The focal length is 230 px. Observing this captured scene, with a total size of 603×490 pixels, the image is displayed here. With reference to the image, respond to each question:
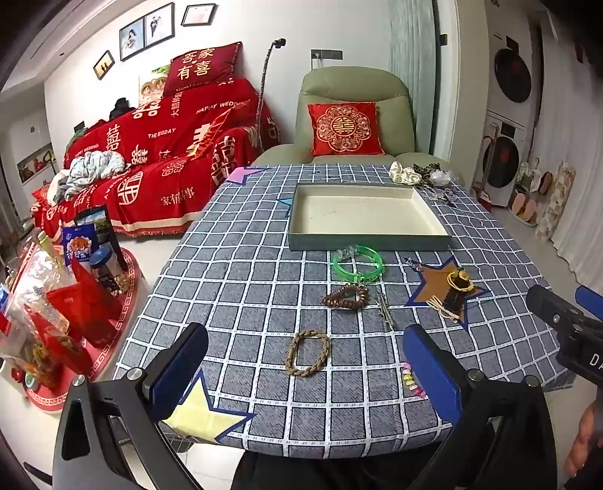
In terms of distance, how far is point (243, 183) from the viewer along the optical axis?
0.631 m

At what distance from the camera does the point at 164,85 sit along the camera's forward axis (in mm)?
1270

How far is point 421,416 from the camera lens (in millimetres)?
176

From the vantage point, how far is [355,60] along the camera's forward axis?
4.524 feet

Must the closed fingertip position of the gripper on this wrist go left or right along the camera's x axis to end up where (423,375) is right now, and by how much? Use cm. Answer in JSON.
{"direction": "right", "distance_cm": 5.0}

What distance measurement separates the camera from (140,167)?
1397 millimetres

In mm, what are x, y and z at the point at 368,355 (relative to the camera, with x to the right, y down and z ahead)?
(73, 111, 242)

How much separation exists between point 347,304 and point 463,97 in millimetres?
1482

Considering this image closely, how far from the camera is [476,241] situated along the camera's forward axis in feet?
1.291

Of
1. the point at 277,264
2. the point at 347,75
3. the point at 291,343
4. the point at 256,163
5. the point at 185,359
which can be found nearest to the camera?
the point at 185,359

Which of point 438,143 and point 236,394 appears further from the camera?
point 438,143

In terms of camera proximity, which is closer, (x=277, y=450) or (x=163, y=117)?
(x=277, y=450)

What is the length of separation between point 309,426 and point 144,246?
5.425 feet

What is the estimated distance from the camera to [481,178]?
1335mm

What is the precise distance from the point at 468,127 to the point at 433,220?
1.225 meters

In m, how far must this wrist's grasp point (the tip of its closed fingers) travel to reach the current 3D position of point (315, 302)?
0.177

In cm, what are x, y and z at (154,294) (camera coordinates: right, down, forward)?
(-23.8, 5.9, 31.2)

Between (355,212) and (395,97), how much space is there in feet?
4.268

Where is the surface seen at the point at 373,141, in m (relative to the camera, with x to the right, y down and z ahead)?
(0.392, -0.655, 1.155)

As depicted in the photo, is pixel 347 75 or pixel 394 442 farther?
pixel 347 75

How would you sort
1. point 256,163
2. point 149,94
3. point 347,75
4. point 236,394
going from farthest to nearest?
1. point 149,94
2. point 347,75
3. point 256,163
4. point 236,394

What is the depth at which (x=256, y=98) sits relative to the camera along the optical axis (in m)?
1.441

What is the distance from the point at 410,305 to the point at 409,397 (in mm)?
130

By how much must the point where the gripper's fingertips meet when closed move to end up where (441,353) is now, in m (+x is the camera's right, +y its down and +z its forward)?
(0.055, 0.004, -0.054)

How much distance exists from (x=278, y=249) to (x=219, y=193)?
30.6 centimetres

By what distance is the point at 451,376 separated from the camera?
0.205 feet

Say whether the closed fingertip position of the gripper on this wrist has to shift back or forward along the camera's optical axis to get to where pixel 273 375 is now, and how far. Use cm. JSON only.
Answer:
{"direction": "forward", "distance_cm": 9.9}
